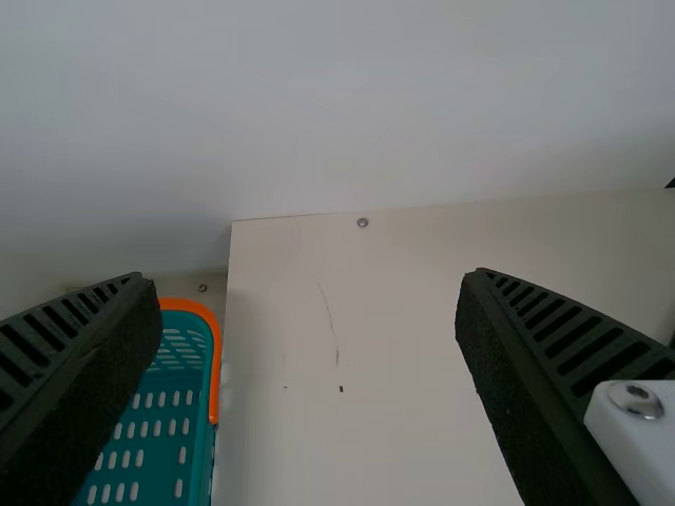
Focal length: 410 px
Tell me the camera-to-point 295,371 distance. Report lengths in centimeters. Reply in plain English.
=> I'd say 44.1 centimeters.
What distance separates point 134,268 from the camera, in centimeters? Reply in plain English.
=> Maybe 61.6 centimeters.
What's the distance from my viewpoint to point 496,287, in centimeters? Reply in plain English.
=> Depth: 10.5 centimeters.
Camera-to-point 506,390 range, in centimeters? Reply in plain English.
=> About 8.5 centimeters.
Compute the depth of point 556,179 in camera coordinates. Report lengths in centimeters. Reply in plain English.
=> Roughly 51.1 centimeters.
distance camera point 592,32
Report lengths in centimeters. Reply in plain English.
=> Close to 34.8 centimeters.
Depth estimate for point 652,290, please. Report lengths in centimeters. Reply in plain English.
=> Point 652,290 sits about 46.7 centimeters away.
